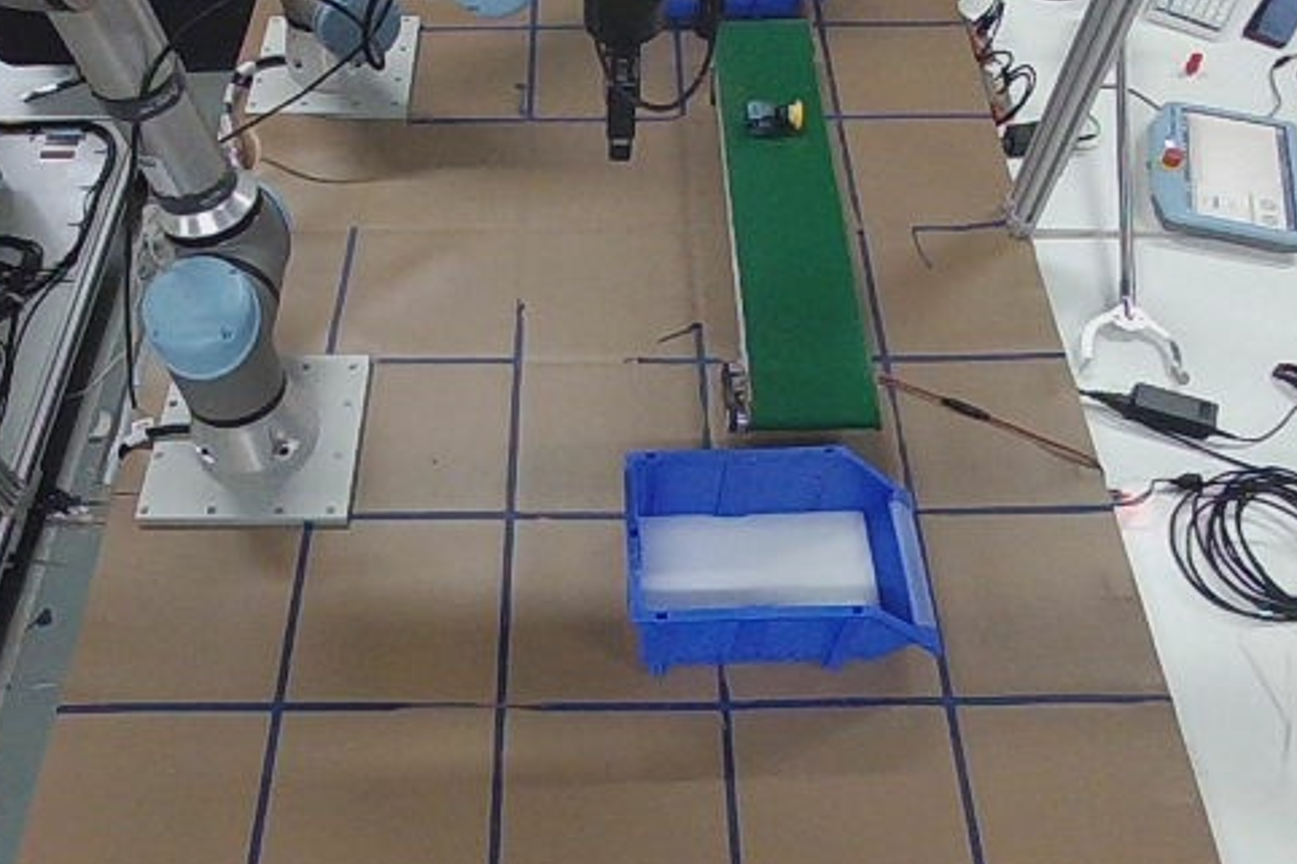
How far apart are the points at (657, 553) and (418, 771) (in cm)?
35.2
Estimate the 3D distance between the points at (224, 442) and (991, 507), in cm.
90.2
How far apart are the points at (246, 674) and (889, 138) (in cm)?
120.5
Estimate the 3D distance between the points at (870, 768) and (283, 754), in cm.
61.0
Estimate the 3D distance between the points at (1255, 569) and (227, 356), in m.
1.217
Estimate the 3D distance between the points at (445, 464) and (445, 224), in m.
0.423
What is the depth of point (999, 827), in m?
0.992
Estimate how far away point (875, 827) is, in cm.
99.7
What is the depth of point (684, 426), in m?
1.246
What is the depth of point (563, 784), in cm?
102.1
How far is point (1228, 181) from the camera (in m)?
1.528
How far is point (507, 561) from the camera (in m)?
1.149
